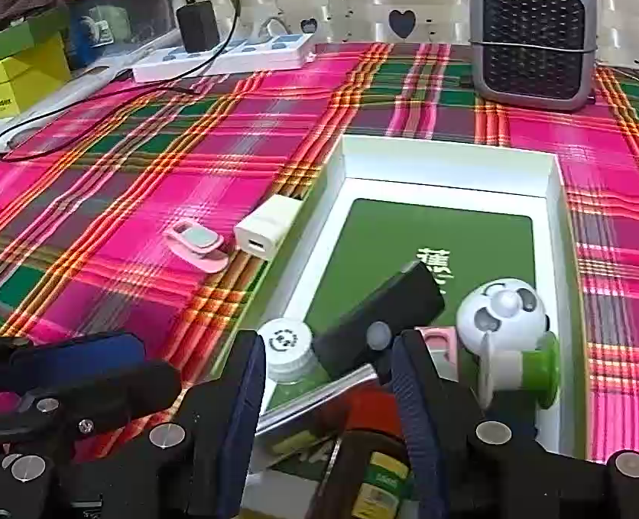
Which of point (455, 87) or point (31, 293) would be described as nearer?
point (31, 293)

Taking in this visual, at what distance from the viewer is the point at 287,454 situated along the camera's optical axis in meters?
0.183

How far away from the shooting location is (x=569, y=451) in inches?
5.97

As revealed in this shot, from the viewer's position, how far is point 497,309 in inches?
7.93

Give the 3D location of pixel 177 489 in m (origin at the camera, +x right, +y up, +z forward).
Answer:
(-0.024, -0.040, 0.071)

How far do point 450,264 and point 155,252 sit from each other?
0.189 meters

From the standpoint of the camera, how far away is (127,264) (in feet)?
0.975

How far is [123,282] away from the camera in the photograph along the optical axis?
28.5 cm

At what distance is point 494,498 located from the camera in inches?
2.64

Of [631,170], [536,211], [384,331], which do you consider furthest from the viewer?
[631,170]

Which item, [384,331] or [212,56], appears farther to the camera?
[212,56]

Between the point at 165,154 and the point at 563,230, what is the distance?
13.28 inches

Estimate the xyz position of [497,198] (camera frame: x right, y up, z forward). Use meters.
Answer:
(0.117, 0.039, 0.293)

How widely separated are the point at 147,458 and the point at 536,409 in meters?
0.165

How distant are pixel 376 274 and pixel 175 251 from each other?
0.132m

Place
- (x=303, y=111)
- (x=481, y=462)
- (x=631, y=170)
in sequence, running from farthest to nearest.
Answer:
(x=303, y=111) > (x=631, y=170) > (x=481, y=462)

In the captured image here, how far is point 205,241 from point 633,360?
24.3 centimetres

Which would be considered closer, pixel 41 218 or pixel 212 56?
pixel 41 218

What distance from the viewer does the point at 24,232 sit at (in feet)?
1.142

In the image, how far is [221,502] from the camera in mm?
70

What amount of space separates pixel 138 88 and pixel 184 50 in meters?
0.086

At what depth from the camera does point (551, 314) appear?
0.219 metres

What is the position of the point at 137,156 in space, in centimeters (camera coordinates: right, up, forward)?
(-17.3, 9.5, 41.4)
